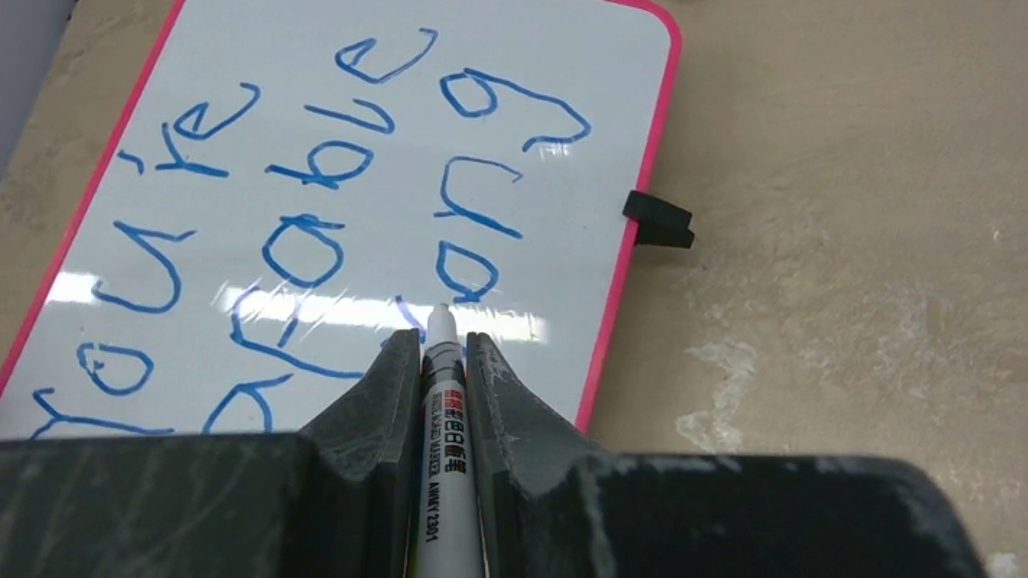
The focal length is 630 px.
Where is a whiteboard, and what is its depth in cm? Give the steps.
Pixel: (381, 151)
Opposite edges: (95, 172), (620, 288)
Size in the image = √((620 − 95)² + (288 − 172)²) = 538 px
True size ≈ 26.0 cm
Distance = focal length × true size / size in the image = 630 × 26.0 / 538 = 30.4 cm
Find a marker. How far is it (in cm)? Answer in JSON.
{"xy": [441, 528], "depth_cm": 8.6}
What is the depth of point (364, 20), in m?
0.315
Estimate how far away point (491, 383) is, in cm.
10.7
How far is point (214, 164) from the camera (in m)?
0.303
